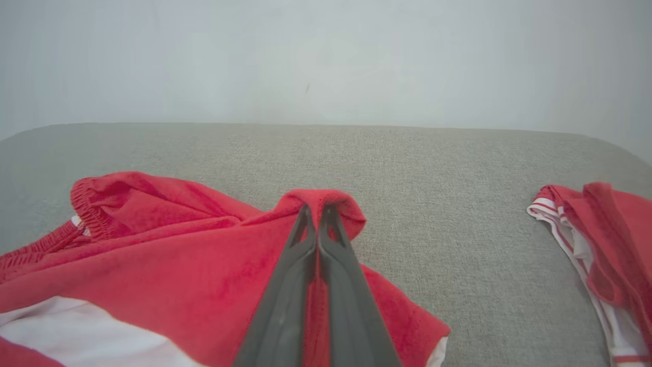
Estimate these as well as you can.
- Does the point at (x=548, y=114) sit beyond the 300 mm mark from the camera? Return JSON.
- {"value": true}
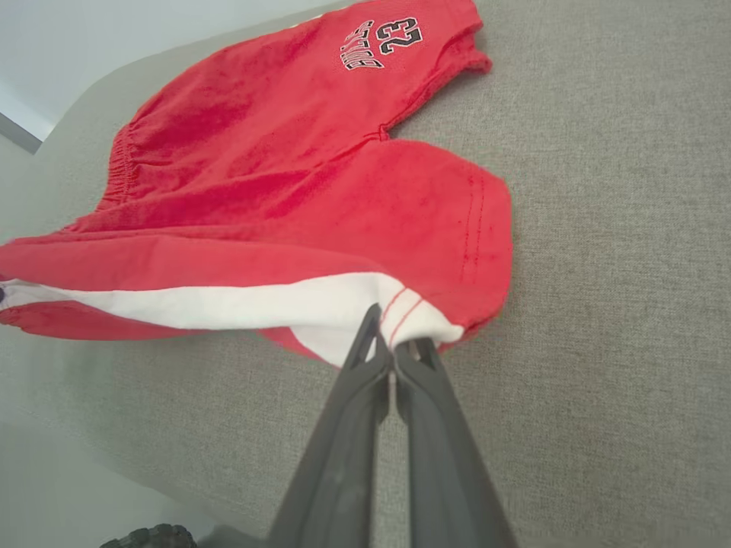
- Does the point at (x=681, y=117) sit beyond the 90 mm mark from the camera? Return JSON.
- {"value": true}
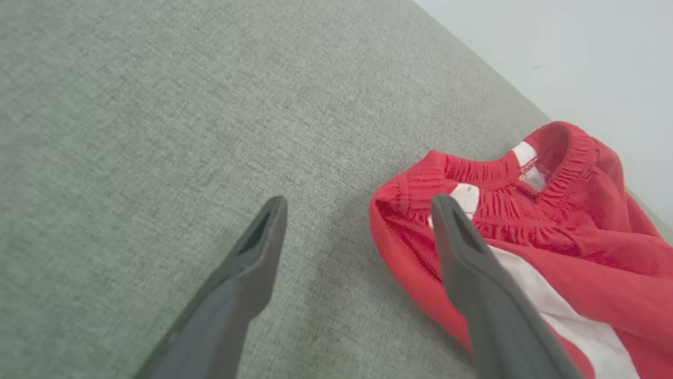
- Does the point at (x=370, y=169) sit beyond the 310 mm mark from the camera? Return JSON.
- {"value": false}
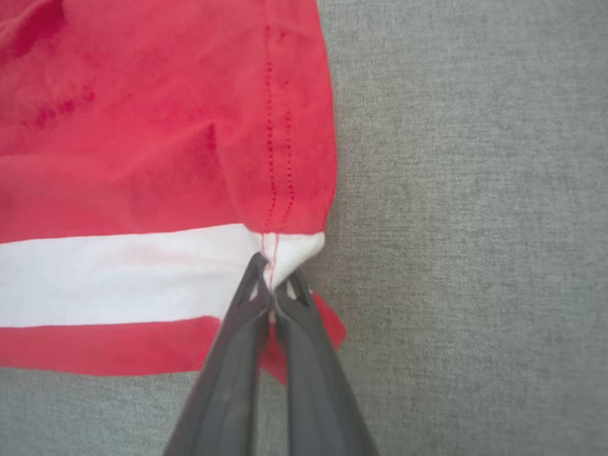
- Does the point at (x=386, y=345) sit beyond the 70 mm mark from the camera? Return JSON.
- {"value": true}
